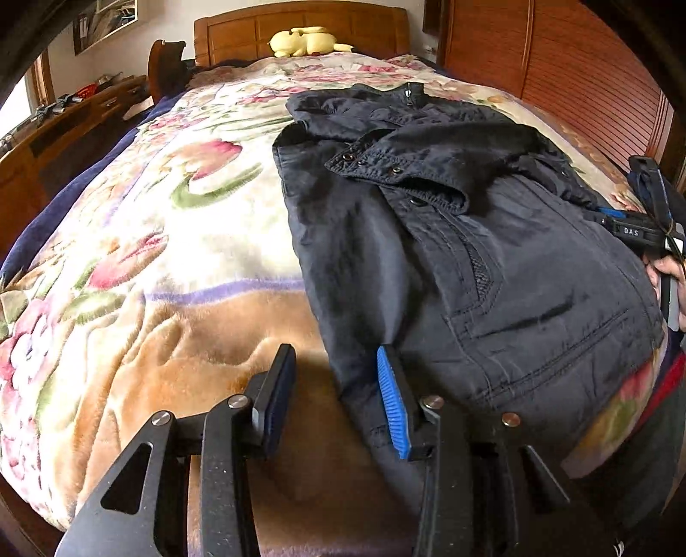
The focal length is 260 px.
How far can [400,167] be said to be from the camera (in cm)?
22.3

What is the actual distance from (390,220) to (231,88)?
97.3 centimetres

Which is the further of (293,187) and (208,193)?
(208,193)

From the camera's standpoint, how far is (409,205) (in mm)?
196

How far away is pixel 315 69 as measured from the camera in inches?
36.45

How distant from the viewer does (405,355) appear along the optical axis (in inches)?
4.66

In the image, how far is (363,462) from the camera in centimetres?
8.8

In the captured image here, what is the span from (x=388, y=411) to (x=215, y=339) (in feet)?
0.30

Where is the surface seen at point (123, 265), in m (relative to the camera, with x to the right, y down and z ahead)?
(-0.183, -0.019, 0.172)

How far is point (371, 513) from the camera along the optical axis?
0.234ft

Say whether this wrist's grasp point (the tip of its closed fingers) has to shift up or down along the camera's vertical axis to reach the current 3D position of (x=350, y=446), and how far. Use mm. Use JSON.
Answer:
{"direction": "down", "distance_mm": 29}

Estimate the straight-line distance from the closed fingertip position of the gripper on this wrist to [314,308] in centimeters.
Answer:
2.7

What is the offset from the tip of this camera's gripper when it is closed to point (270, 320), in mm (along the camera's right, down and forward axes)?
(-35, -17, 7)

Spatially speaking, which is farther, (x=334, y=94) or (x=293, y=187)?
(x=334, y=94)

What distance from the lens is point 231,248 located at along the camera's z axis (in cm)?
18.3

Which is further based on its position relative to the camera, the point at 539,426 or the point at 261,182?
the point at 261,182

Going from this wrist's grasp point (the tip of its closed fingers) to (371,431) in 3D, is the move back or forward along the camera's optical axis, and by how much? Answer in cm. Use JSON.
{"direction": "back", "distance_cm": 3.6}

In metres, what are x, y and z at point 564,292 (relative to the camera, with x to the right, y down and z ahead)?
(0.140, 0.003, 0.118)

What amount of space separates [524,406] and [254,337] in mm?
140

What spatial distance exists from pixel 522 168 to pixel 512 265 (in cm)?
21.9

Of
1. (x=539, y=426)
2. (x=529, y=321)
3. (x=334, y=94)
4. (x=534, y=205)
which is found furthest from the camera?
(x=334, y=94)

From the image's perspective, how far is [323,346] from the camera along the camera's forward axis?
0.415ft

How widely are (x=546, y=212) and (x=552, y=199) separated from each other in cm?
6.6

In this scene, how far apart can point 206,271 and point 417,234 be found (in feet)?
0.48

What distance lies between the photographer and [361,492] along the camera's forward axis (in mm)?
78

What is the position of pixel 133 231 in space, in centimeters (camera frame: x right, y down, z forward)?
(-20.8, -5.7, 20.7)

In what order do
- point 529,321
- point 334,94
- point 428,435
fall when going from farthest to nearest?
point 334,94
point 529,321
point 428,435
